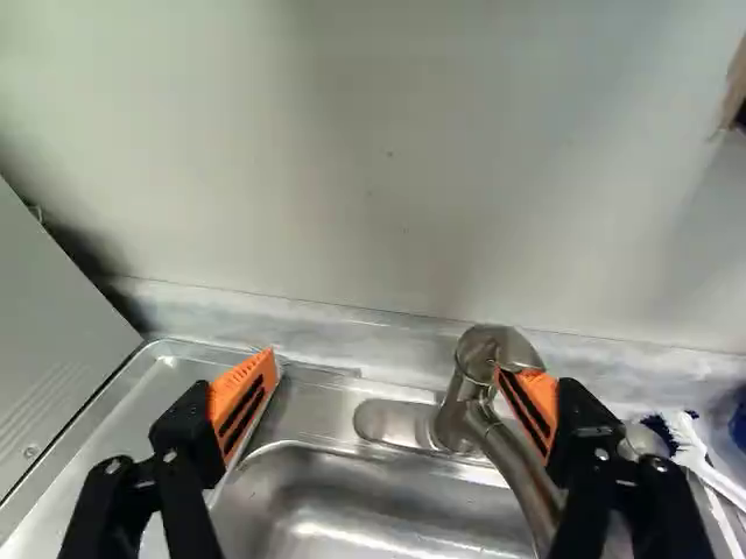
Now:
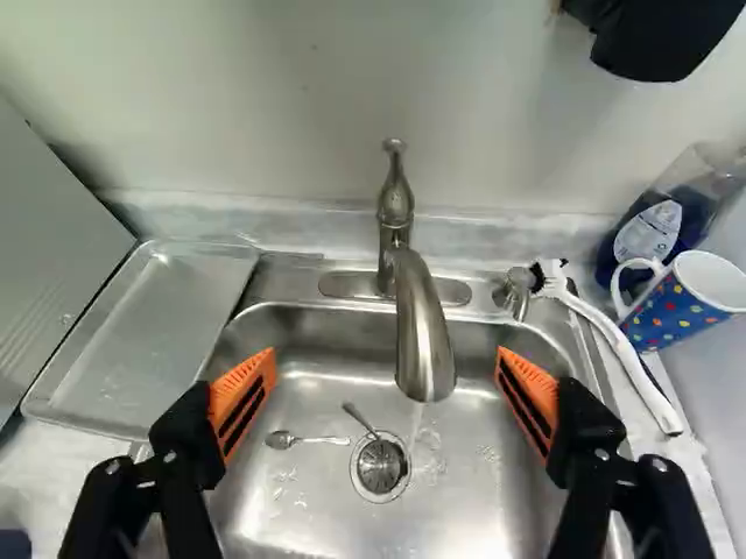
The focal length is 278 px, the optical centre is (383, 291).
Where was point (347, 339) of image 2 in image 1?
[384, 494]
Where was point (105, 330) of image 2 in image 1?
[75, 463]
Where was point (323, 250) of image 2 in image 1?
[362, 366]
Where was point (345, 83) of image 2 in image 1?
[423, 192]
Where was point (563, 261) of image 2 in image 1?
[692, 415]
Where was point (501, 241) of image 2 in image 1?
[601, 378]
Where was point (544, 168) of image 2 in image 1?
[672, 298]
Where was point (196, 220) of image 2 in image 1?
[215, 320]
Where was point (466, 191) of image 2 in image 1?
[557, 315]
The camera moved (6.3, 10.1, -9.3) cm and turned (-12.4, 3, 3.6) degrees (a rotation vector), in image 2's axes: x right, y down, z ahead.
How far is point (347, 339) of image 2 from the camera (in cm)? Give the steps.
Same point in image 1: (384, 494)
Lens distortion: small
Corrected for the turn = (384, 494) rotated by (12.4, -3, -3.6) degrees = (380, 413)
Parallax in y = 413 - 339 = 74 px
Pixels from centre = 413 - 291 = 122 px
Depth = (focal length × move down - pixels from centre × move ahead) / parallax = (278 × 10.1 - 122 × (-9.3)) / 74 = (2807.8 - (-1134.6)) / 74 = 3942.4 / 74 = 53.3 cm
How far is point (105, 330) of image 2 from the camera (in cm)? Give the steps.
Same point in image 1: (75, 463)
Lens distortion: too large to triangulate
Estimated depth ≈ 44.2 cm
